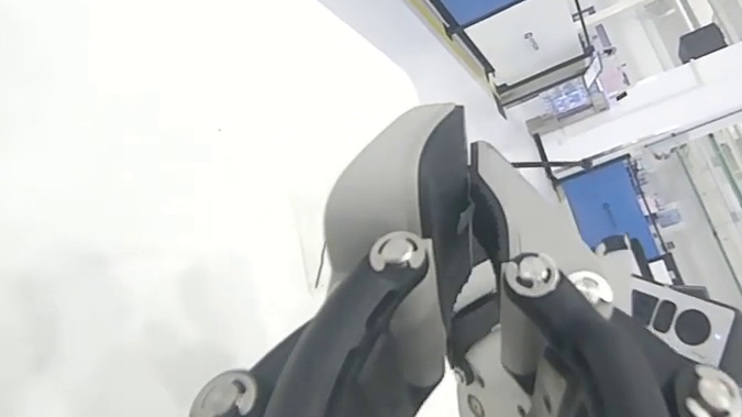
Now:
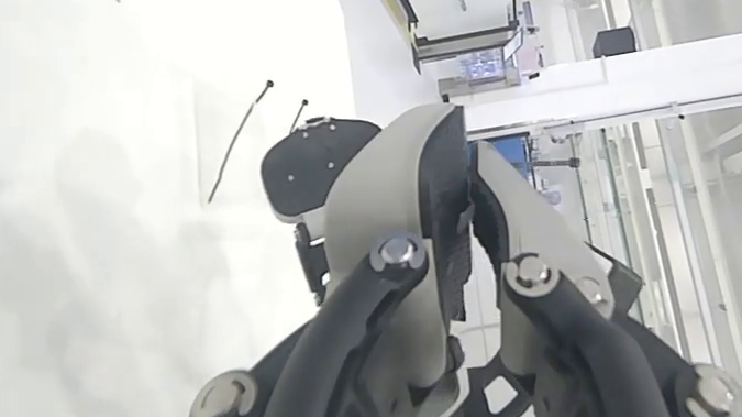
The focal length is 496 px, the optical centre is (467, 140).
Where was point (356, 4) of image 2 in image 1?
[437, 69]
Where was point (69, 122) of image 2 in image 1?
[189, 239]
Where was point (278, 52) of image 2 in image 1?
[360, 136]
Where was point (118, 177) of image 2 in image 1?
[235, 279]
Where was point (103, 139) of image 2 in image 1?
[219, 247]
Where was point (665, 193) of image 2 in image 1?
out of view
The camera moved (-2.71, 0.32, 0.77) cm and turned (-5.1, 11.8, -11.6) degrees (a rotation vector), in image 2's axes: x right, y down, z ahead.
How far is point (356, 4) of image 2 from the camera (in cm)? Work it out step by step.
In image 1: (437, 69)
Lens distortion: small
Without the rotation = (437, 69) rotated by (5.1, -11.8, 11.6) degrees = (351, 5)
Parallax in x = 351 − 356 = -5 px, too small to triangulate
Depth by eye ≈ 258.9 cm
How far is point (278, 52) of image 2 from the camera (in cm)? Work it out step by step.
In image 1: (360, 136)
Lens distortion: small
Without the rotation = (360, 136) rotated by (5.1, -11.8, 11.6) degrees = (254, 56)
Parallax in x = 254 − 278 = -24 px
Pixels from centre = 254 − 467 = -213 px
Depth = (focal length × move right − pixels from centre × move ahead) ÷ parallax = (496 × (-2.71) − (-213) × 0.77) ÷ (-24) = (-1344.16 − (-164.01)) ÷ (-24) = -1180.15 ÷ (-24) = 49.2 cm
